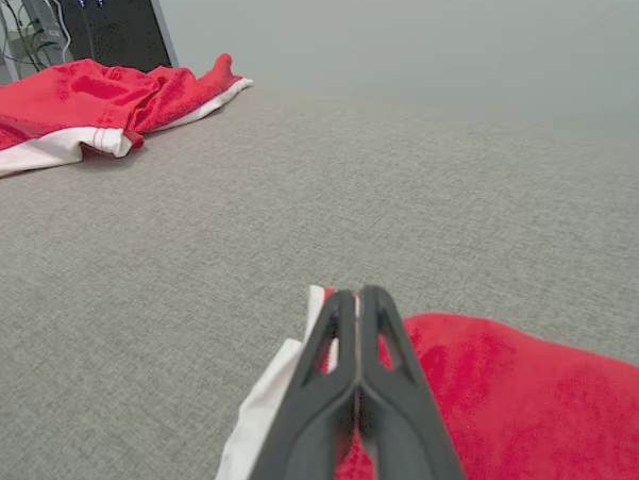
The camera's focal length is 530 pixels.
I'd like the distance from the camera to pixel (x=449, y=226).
0.250 m
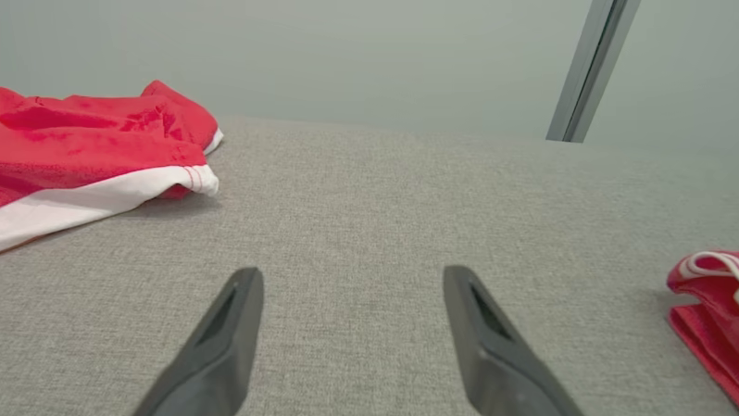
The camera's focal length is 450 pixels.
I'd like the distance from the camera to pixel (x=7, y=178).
0.245 m
